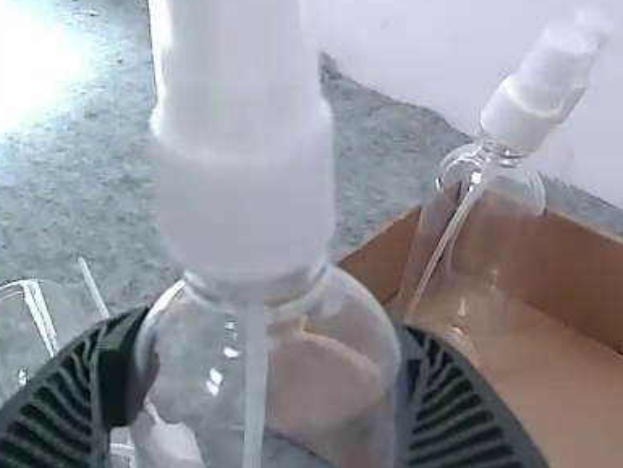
- Estimate the camera's range to the roughly upright bottle seen at column 305, row 420. Measure in centimeters.
- 10.8 centimeters.
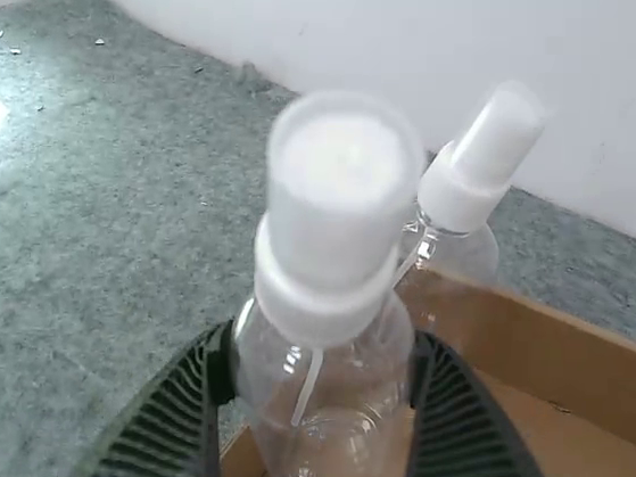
- Estimate the camera's range to the spot at pixel column 275, row 386. Measure in centimeters.
- 11.4 centimeters.
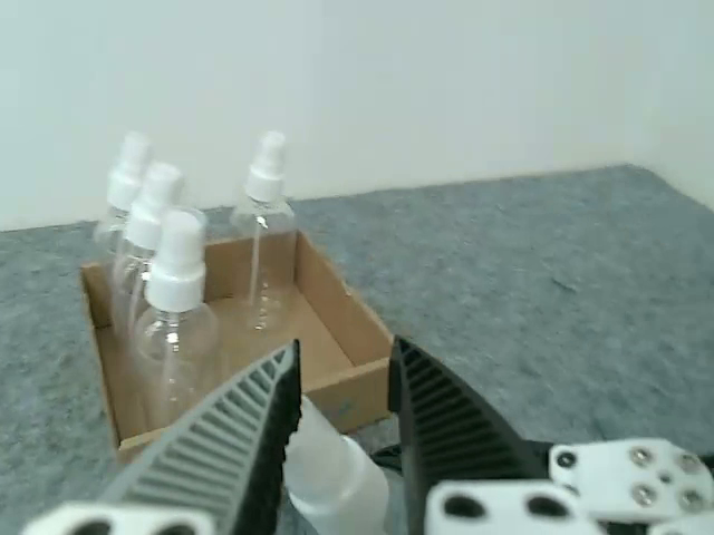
- Estimate the camera's range to the plain white wall seen at column 446, row 90. Measure in centimeters.
- 58.3 centimeters.
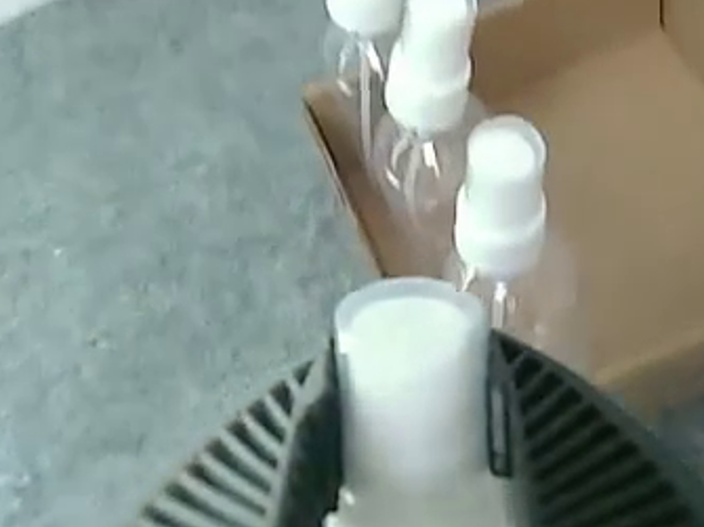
- Estimate the camera's range to the spot at pixel column 40, row 269. Measure in centimeters.
- 43.8 centimeters.
